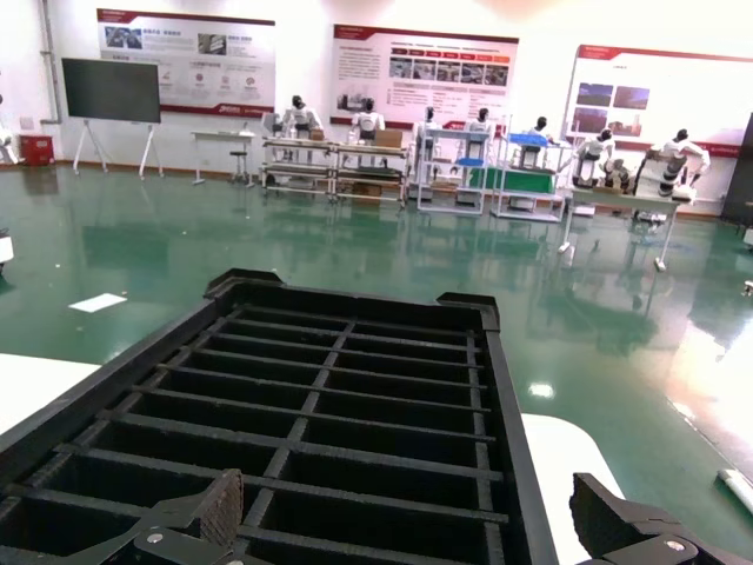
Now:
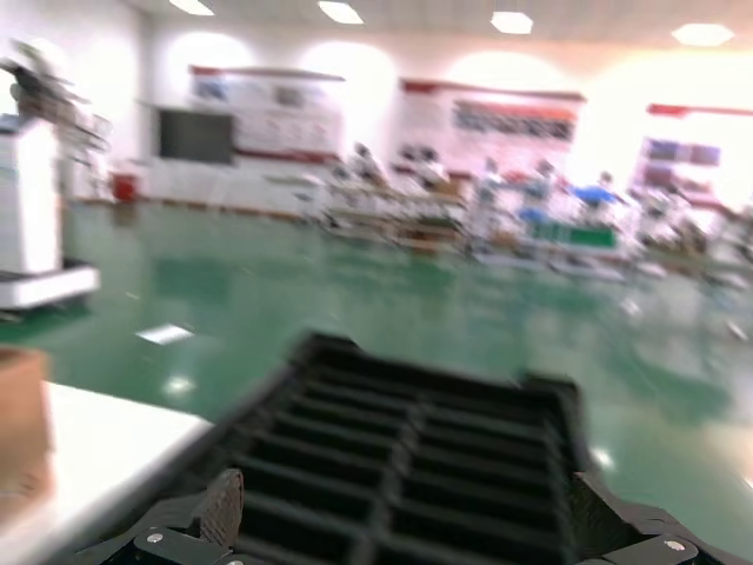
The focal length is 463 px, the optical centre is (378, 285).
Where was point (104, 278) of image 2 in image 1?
[22, 248]
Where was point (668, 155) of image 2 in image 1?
[599, 99]
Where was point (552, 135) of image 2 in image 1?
[489, 81]
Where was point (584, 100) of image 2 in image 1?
[518, 44]
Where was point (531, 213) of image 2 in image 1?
[470, 161]
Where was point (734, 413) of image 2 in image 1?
[659, 340]
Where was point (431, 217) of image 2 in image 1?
[371, 168]
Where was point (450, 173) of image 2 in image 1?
[388, 123]
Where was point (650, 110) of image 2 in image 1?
[580, 52]
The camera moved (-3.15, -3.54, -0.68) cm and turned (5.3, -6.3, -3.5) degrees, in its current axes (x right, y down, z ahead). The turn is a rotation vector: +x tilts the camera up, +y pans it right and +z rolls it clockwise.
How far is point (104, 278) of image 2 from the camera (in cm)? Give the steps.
Match in image 1: (22, 248)
Lens distortion: small
Corrected for the turn = (22, 248) rotated by (-5.3, 6.3, 3.5) degrees = (100, 274)
Disparity in x = 100 − 104 = -4 px, too small to triangulate
Depth by eye ≈ 373.4 cm
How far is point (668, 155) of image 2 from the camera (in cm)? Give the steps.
Match in image 1: (599, 99)
Lens distortion: small
Corrected for the turn = (599, 99) rotated by (-5.3, 6.3, 3.5) degrees = (667, 153)
Disparity in y = 153 − 155 = -2 px, too small to triangulate
Depth by eye ≈ 583.1 cm
